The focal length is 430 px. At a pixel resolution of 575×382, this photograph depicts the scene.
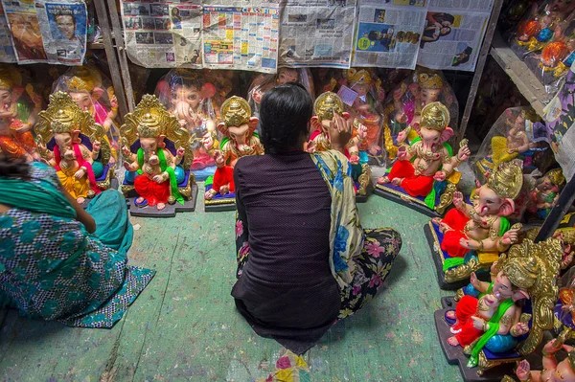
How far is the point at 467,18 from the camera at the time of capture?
10.9 ft

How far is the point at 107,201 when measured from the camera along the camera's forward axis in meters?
3.02

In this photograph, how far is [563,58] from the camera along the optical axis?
9.20 ft

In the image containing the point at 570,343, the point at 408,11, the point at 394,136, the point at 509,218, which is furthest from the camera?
the point at 394,136

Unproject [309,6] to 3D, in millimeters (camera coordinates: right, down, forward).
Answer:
(167, -1434, 3322)

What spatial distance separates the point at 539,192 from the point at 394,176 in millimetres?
1051

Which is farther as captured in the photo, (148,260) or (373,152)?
(373,152)

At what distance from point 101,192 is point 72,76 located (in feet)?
3.87

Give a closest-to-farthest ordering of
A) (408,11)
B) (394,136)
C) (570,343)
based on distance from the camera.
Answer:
(570,343), (408,11), (394,136)

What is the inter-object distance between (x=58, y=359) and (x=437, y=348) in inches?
83.6

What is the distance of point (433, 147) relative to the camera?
3203mm

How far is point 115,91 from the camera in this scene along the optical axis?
3.72m

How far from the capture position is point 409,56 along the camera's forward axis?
3520 mm

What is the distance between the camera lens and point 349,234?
2076mm

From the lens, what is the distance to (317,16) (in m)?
3.36

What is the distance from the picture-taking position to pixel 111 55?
3502 mm

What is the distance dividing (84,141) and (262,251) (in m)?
1.95

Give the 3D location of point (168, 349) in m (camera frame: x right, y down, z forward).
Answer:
(-0.67, 0.90, 2.42)

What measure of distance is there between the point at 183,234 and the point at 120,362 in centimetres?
103

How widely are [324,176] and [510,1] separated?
267 centimetres

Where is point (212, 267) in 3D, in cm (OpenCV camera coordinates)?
(-51, 52, 292)

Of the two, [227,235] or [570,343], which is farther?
[227,235]
